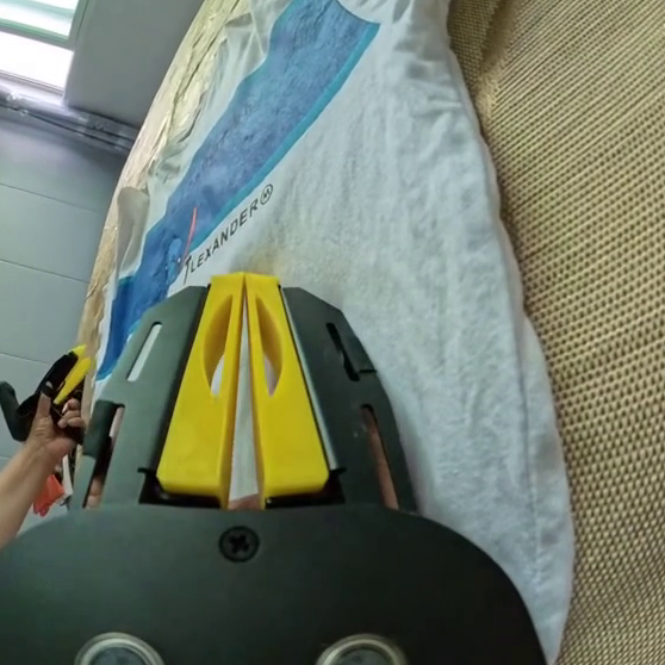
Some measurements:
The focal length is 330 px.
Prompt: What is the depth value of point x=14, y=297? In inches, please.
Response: Relative to the camera, point x=14, y=297 sits at a depth of 51.2 inches.

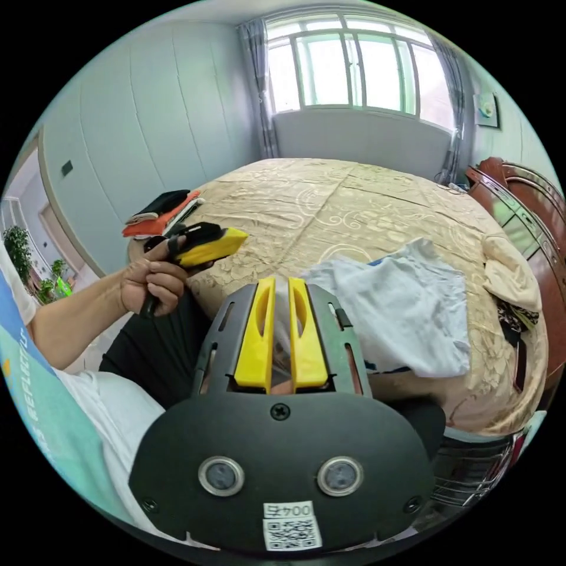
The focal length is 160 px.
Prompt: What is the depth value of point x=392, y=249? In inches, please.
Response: Relative to the camera, point x=392, y=249 sits at a depth of 17.2 inches.

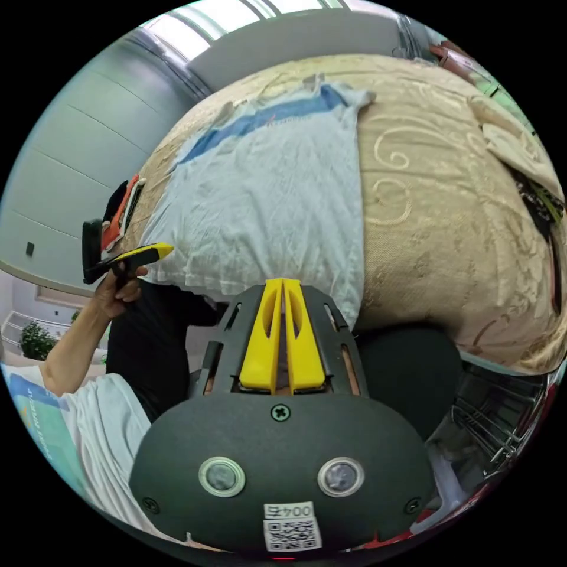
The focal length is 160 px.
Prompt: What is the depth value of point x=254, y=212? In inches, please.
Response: Relative to the camera, point x=254, y=212 sits at a depth of 9.8 inches.

